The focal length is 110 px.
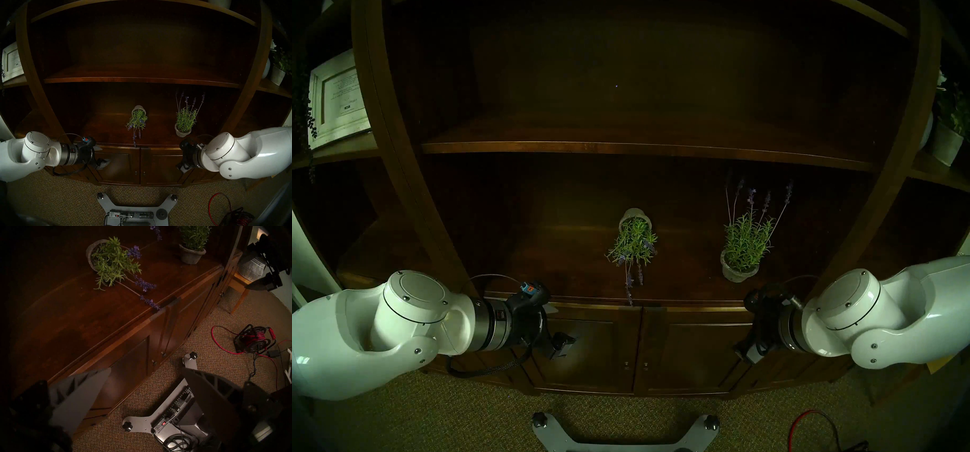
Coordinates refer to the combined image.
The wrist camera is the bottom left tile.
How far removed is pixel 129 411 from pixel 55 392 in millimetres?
880

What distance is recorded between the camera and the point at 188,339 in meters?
1.089

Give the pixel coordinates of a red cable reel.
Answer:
(253,339)

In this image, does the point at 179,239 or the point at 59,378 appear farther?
the point at 179,239

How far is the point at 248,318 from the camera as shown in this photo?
126.9cm

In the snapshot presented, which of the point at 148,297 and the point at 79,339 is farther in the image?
the point at 148,297

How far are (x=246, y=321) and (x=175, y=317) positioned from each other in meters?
1.512

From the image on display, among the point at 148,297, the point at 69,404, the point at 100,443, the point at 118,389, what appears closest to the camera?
the point at 69,404

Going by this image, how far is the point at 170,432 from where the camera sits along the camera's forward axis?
0.622m

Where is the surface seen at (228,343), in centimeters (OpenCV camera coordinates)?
(86.6, 3.9, 107.4)

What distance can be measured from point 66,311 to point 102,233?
28.1 cm

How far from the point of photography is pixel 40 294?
10.81 inches

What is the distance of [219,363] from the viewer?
96.6 cm

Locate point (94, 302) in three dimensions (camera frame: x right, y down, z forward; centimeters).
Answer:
(-12.5, -9.2, 26.3)

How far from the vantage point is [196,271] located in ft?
1.150

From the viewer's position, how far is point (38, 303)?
0.894 ft

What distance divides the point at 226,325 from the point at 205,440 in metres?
1.173

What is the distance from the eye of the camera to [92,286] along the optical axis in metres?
0.297
